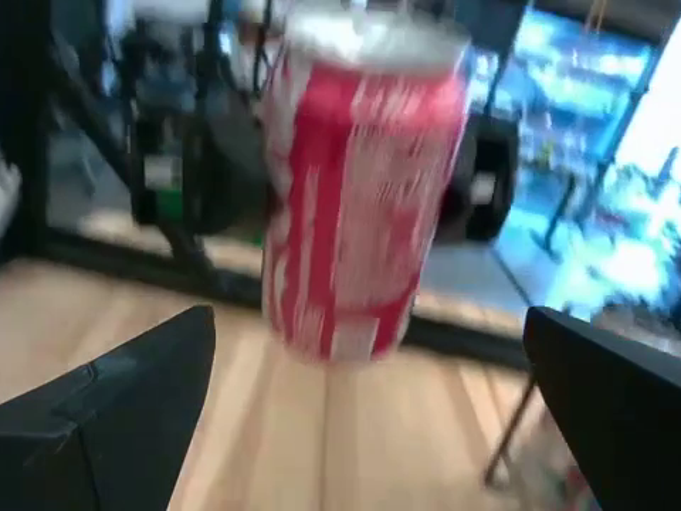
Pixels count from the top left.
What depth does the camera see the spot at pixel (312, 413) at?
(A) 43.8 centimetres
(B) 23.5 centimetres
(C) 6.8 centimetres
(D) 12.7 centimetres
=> A
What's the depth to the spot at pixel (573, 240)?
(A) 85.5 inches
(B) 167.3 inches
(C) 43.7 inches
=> B
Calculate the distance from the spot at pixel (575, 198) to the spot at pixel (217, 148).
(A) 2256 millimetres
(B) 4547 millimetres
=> B
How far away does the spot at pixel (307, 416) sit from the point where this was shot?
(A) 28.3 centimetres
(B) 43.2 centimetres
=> B
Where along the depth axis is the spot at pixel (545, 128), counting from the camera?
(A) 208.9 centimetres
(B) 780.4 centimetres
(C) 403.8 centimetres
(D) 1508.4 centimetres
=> C
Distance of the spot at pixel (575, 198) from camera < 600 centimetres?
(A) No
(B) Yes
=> B
